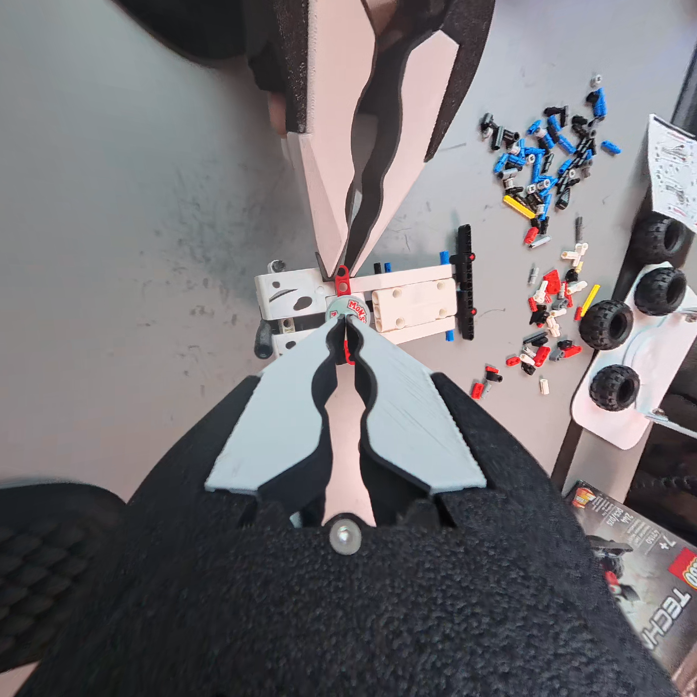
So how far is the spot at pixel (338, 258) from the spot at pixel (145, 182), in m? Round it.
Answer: 0.14
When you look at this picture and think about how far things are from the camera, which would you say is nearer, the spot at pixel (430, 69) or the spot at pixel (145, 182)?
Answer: spot at pixel (430, 69)
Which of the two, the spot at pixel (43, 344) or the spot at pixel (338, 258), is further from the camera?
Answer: spot at pixel (43, 344)
